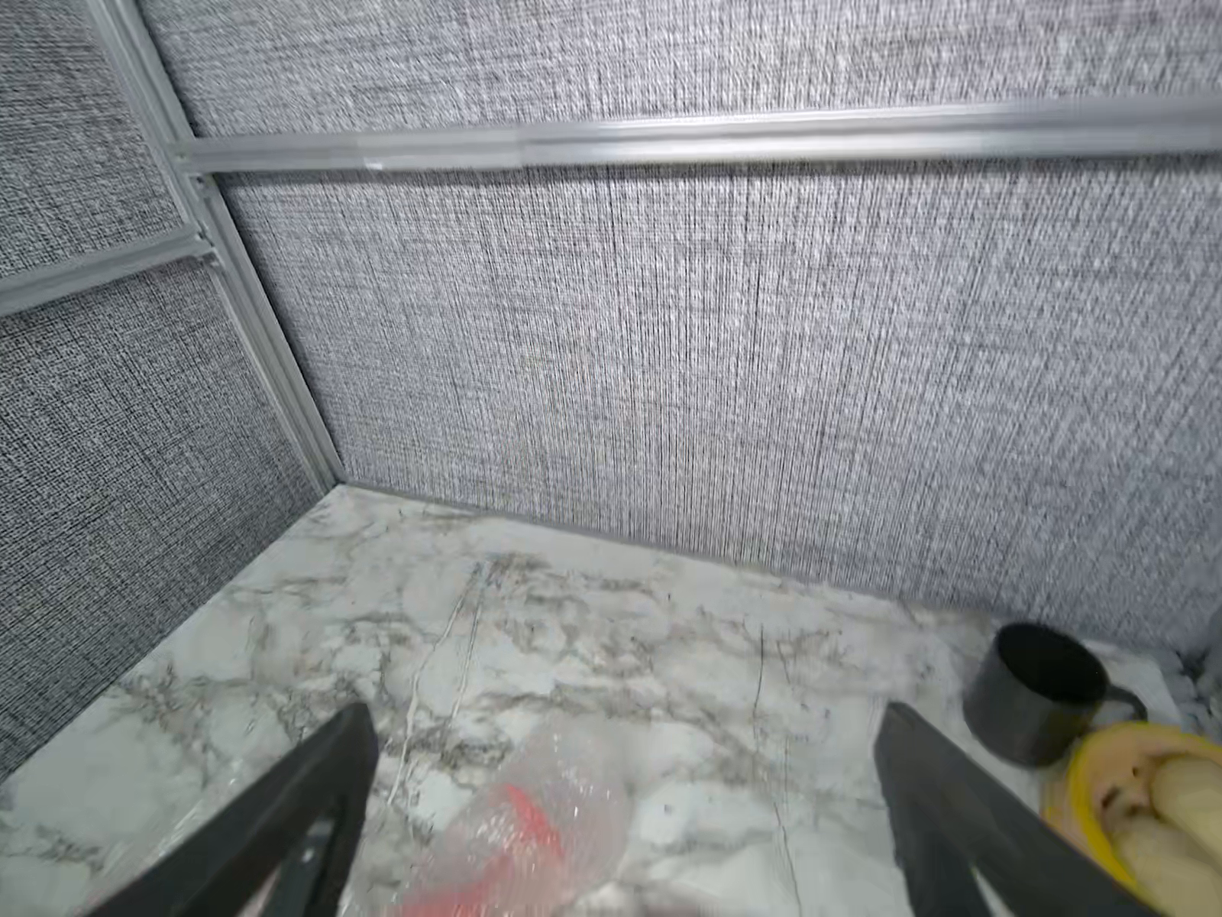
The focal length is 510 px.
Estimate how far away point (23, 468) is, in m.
0.562
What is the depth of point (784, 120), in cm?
40.2
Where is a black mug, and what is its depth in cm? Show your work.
Location: (1026, 704)
Edges: (995, 754), (1092, 653)
Apparent span = √((1092 - 995)² + (754 - 653)²) = 140 px
Physical span ≈ 11.9 cm
Depth = focal length × physical span / apparent span = 510 × 11.9 / 140 = 43.4 cm
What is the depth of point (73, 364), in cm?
58.9
